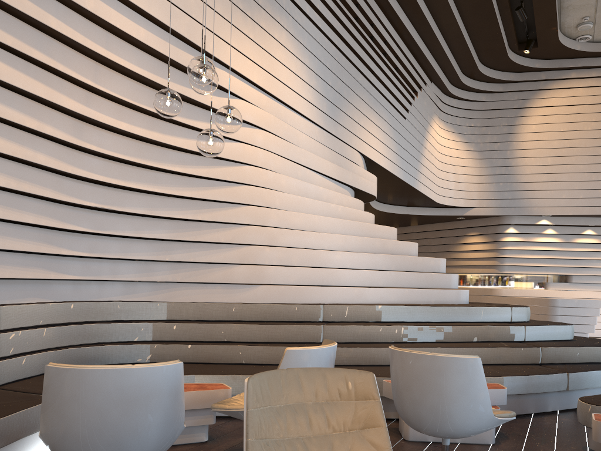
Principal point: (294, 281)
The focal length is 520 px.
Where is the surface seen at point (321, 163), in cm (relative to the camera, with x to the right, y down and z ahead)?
(31, -133, 582)

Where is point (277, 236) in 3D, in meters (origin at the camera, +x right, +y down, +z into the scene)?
(-0.16, -0.42, 4.88)

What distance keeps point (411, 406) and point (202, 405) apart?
1.42 m

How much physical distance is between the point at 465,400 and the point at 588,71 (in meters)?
11.0

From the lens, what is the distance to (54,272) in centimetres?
381

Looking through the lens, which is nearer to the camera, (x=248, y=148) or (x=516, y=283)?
(x=248, y=148)

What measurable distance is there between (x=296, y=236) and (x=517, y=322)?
2651mm

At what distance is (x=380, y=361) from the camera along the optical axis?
465cm

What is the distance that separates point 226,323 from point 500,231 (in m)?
9.00

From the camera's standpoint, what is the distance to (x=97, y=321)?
4.26m

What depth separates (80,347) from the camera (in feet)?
13.5

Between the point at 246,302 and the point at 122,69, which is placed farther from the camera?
the point at 246,302

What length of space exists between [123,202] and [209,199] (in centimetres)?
75

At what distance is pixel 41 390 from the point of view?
10.9ft

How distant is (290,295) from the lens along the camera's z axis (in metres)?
4.89

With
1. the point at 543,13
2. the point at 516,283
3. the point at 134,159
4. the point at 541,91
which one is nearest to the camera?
the point at 134,159

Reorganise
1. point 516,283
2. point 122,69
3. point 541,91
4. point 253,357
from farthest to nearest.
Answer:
point 516,283 → point 541,91 → point 253,357 → point 122,69

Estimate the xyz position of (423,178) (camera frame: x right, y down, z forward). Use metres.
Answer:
(2.48, -1.99, 9.95)

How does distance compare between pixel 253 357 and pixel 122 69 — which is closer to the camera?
pixel 122 69

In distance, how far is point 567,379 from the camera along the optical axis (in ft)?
15.2

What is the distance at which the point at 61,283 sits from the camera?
401 cm

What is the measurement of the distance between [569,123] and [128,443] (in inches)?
465

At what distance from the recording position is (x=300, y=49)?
17.6ft
